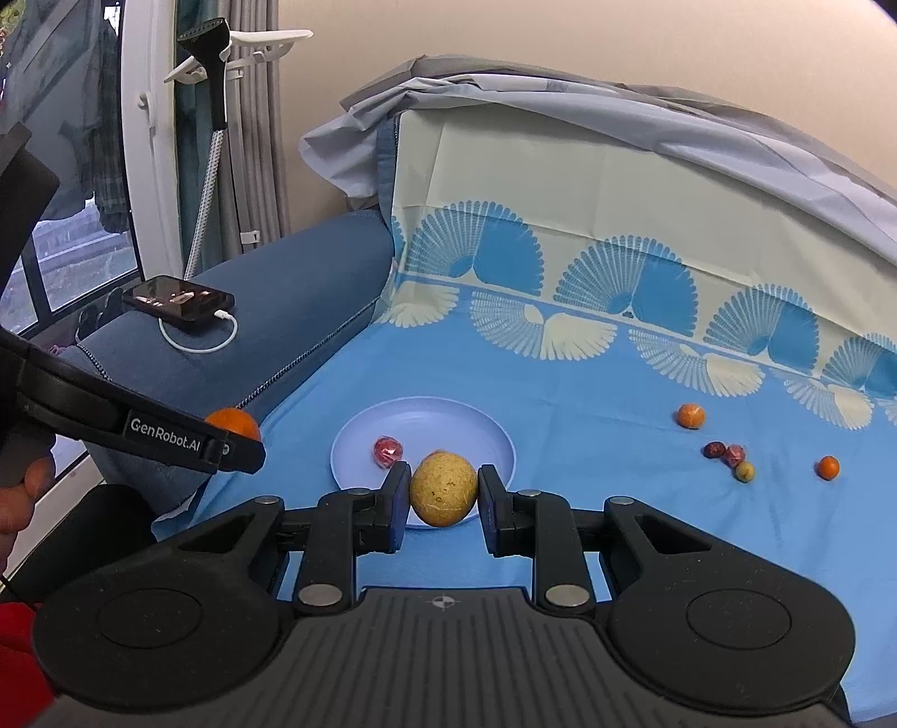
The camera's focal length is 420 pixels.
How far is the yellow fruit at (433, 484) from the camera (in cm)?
13.8
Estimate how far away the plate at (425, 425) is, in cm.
47.4
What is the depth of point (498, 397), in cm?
58.2
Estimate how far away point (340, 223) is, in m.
0.768
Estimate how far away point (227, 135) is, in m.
0.742
